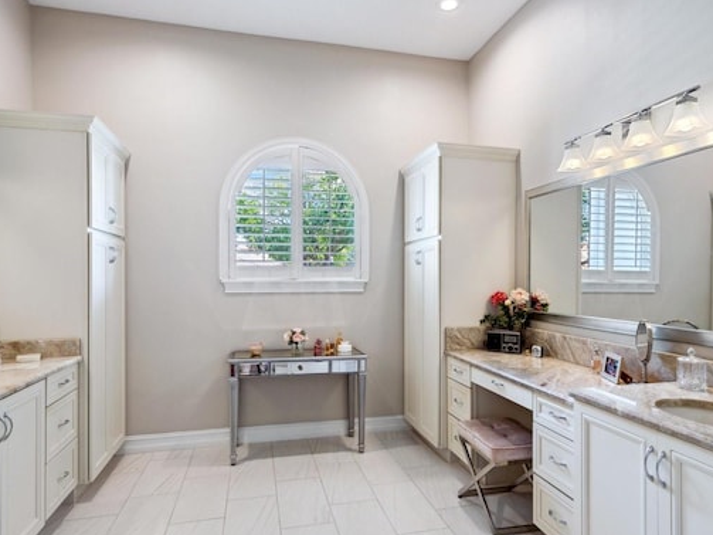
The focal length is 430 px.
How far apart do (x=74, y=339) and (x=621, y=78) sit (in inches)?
140

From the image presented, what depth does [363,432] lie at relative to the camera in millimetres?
3312

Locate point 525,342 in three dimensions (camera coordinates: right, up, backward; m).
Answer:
(1.23, -0.55, -3.12)

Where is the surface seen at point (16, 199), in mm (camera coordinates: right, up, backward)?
(-2031, 403, -2565)

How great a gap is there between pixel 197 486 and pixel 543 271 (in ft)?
9.09

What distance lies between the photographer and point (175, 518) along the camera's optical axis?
8.01 ft

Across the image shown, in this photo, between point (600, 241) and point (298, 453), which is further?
point (298, 453)

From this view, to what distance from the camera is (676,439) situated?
4.46 feet

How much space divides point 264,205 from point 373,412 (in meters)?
2.04

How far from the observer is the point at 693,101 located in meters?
1.97

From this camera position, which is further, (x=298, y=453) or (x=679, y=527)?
(x=298, y=453)

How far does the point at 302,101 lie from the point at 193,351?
2.30 m

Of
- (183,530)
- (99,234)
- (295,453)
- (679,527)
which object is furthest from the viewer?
(295,453)

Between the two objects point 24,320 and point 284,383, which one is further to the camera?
point 284,383

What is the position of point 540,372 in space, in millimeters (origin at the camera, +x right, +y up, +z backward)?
(1049, -600, -2428)

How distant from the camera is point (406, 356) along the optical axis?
3.80m

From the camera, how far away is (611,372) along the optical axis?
2.16 meters

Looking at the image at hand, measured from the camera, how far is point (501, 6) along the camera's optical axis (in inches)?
129

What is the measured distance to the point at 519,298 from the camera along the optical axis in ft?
10.0

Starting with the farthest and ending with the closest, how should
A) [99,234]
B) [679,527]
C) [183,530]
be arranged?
[99,234] > [183,530] > [679,527]

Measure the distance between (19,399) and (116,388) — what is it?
3.86 ft

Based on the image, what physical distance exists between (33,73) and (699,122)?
4.28 metres

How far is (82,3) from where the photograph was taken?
324 cm
